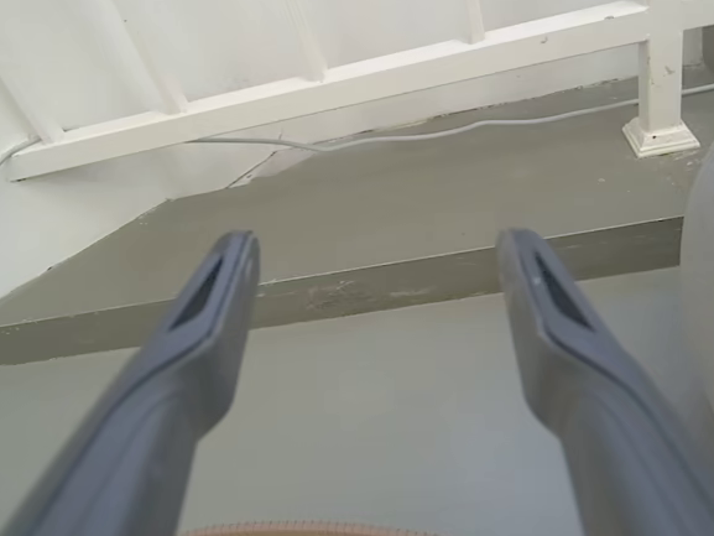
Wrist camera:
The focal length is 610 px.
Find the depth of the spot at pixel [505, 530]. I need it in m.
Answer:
0.524 m
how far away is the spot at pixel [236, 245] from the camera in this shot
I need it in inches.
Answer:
3.9 in
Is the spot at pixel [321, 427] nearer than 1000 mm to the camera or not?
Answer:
yes
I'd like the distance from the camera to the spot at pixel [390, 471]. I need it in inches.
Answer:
23.5 in
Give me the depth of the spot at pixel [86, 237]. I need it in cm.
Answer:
92.7 cm
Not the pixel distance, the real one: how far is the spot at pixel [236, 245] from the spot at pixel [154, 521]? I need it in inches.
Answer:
1.7 in
